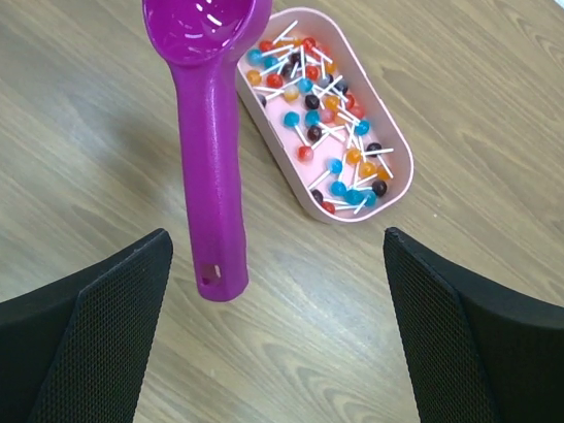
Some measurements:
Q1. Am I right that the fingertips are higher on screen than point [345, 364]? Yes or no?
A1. yes

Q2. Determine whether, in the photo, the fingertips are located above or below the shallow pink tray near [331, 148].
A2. below

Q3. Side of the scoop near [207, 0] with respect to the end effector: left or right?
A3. left

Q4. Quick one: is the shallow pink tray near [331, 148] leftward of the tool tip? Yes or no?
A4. no

